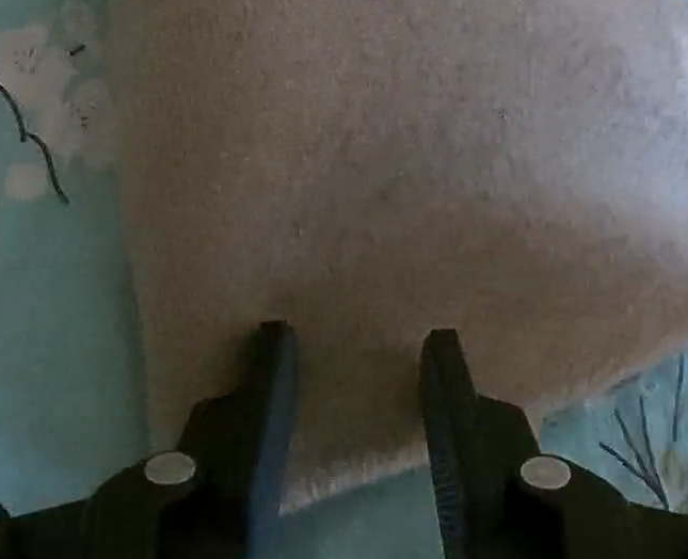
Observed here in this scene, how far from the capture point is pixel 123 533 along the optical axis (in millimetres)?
71

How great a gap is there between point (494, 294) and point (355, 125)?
4.7cm

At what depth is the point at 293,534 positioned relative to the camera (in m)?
0.131

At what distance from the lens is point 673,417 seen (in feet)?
0.583

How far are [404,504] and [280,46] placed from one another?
0.105 meters

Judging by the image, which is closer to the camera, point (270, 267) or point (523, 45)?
point (270, 267)

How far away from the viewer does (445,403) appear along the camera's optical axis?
0.327ft

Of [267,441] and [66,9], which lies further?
[66,9]

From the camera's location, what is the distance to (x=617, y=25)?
173mm

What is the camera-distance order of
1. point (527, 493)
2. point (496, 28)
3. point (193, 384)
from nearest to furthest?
point (527, 493)
point (193, 384)
point (496, 28)

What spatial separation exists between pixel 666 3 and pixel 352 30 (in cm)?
12.5

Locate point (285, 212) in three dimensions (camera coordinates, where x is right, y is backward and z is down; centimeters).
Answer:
(-1.2, -13.2, -1.3)

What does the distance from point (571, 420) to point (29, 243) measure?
0.140 meters

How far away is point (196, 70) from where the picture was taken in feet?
0.447

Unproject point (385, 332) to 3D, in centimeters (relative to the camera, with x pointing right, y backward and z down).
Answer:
(0.8, -13.3, 1.1)

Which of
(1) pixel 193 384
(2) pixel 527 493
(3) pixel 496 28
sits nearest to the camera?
(2) pixel 527 493

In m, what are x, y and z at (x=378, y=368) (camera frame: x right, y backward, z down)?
(0.007, -0.131, 0.018)

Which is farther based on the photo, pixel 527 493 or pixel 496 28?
pixel 496 28

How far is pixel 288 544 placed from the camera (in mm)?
129

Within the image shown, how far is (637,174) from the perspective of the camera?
16.1 cm

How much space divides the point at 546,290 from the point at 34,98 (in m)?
0.135

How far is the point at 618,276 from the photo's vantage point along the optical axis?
5.98 inches

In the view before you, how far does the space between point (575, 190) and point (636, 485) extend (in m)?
0.084
